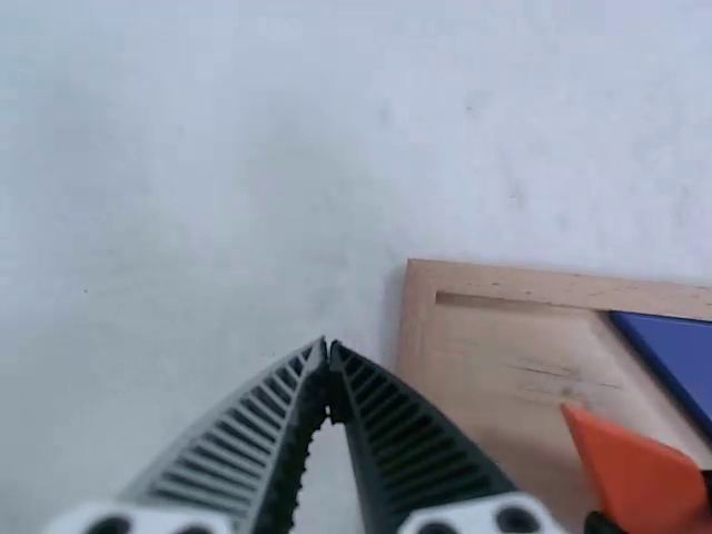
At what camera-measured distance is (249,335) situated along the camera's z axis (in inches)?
6.48

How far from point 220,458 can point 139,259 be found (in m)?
0.104

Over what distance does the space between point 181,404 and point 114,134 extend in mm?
96

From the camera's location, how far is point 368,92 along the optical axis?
16.9 cm

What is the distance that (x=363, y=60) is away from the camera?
17.0 cm

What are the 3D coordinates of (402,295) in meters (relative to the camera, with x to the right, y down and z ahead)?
(0.015, 0.009, 0.161)

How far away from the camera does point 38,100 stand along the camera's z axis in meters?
0.181

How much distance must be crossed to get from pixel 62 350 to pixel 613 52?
20.6 centimetres

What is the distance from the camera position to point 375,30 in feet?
0.560

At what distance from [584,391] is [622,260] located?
4.2 centimetres

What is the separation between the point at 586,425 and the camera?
123 millimetres

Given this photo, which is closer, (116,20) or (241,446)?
(241,446)

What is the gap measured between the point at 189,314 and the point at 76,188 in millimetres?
61

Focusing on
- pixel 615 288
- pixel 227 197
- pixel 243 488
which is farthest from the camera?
pixel 227 197

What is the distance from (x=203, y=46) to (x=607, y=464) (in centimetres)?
17.8

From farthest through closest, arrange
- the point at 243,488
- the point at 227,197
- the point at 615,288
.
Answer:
the point at 227,197 → the point at 615,288 → the point at 243,488

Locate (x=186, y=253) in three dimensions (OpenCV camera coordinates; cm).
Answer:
(-5.7, -0.5, 16.9)

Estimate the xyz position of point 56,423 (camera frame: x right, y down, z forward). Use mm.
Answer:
(-100, 52, 168)

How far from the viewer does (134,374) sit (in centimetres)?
16.7

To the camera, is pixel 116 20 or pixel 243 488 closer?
pixel 243 488

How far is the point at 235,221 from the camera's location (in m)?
0.169

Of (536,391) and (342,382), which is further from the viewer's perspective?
(536,391)

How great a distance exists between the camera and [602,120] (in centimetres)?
16.0
